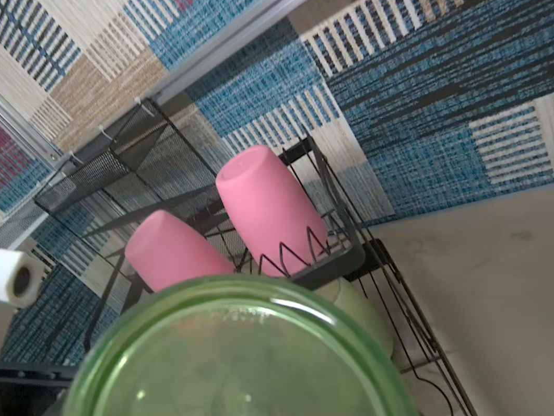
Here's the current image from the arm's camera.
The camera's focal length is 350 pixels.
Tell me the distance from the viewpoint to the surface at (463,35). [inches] approx. 17.8 in
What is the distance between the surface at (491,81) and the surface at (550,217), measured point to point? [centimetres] approx. 17.2 cm
